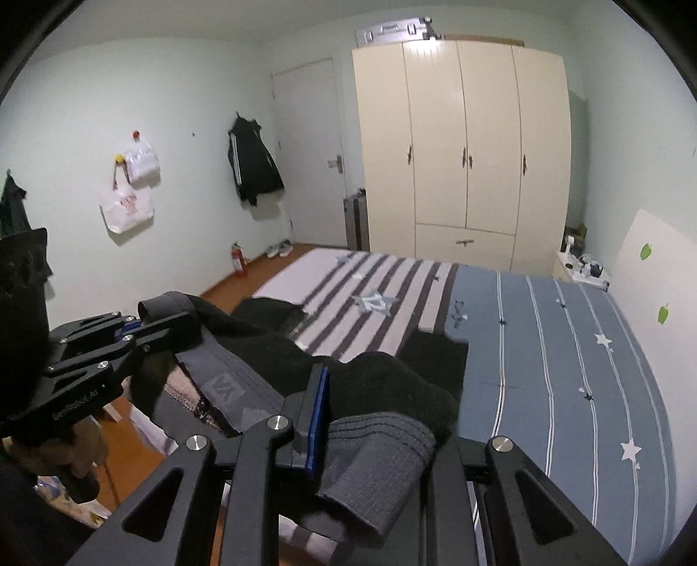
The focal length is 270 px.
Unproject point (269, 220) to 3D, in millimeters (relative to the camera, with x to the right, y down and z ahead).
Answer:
(-837, -925, 2792)

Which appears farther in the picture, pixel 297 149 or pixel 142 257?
pixel 297 149

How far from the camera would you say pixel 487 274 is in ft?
4.054

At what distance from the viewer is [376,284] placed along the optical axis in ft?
4.084

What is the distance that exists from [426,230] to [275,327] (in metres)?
1.422

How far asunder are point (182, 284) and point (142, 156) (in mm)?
1129

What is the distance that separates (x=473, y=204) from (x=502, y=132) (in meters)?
0.571

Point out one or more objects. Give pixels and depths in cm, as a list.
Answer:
- striped bed (545,331): 83.5 cm

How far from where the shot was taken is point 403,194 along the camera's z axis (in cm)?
182.0

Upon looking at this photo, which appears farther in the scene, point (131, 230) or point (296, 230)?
point (296, 230)

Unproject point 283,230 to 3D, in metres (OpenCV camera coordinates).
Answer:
(-0.727, -0.856, 3.023)

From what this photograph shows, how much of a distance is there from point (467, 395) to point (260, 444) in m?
0.745

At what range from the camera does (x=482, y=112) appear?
1254mm

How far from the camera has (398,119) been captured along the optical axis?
59.81 inches

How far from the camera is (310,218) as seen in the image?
2.852 metres

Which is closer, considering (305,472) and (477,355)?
(305,472)

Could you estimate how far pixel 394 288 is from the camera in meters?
1.212

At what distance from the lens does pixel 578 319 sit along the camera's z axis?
84.6cm
